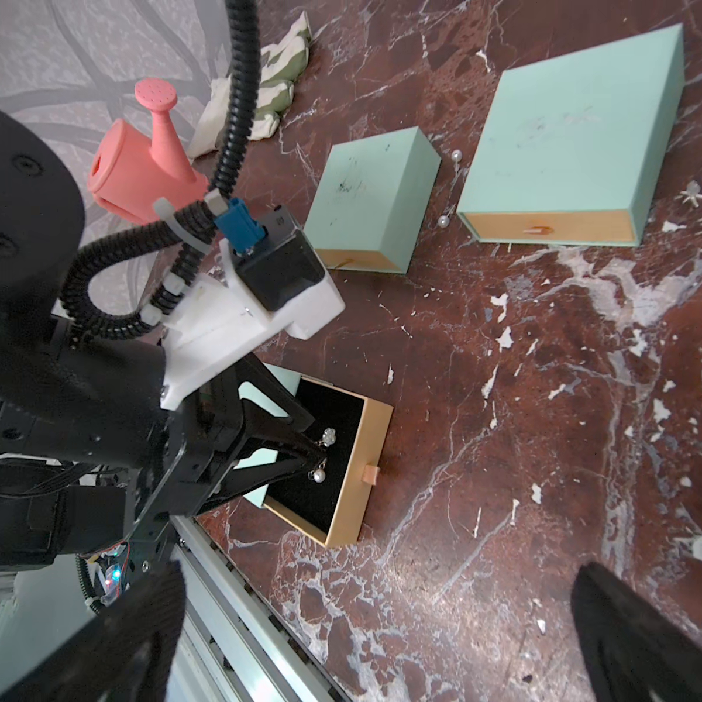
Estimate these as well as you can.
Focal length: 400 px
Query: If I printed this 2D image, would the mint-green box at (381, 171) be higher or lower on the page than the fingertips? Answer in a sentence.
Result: In the 2D image, the mint-green box at (381, 171) appears higher than the fingertips.
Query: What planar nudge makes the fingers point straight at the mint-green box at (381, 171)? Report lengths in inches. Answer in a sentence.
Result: Aligning the claw with the mint-green box at (381, 171) in the end effector's frame takes 0.1 in to the right and 2.7 in up.
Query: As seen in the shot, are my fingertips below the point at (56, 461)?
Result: Yes.
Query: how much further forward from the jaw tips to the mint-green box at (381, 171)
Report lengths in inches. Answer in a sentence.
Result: Counting only the direction the gripper points, the mint-green box at (381, 171) is ahead of the jaw tips by 10.0 in.
